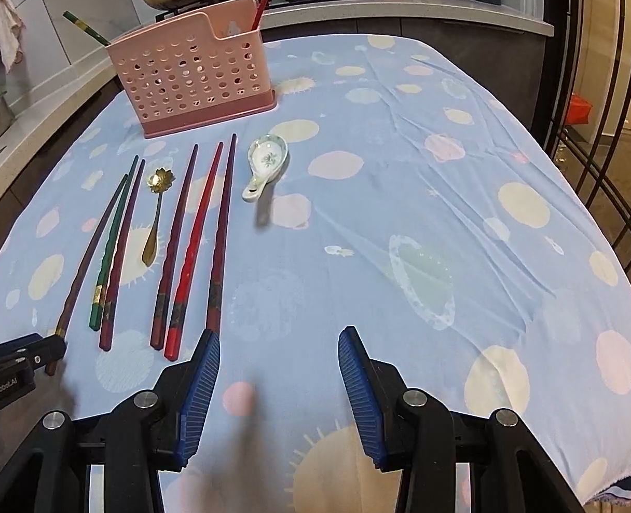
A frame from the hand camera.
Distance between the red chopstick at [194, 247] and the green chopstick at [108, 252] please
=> Just about 9 cm.
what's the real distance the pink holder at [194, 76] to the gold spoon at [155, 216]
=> Around 18 cm.
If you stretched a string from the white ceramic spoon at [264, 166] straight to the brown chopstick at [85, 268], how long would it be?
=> It comes to 19 cm.
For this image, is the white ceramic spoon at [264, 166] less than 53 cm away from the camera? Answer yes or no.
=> yes
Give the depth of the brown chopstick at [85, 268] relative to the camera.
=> It's about 23 cm away.
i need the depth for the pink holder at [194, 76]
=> It's about 31 cm away.
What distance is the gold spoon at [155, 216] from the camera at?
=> I'd say 26 cm.
